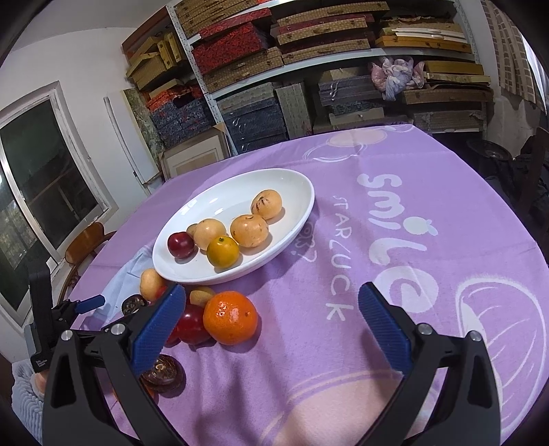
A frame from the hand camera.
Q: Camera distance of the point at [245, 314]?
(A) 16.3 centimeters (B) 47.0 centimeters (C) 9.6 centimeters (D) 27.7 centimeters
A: (A)
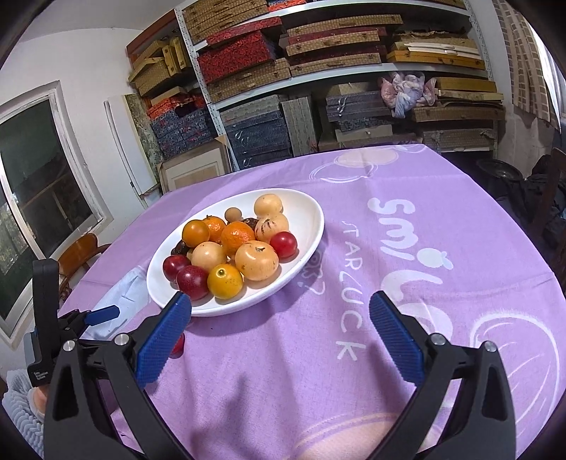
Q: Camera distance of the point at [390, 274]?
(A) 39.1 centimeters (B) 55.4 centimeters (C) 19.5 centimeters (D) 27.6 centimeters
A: (C)
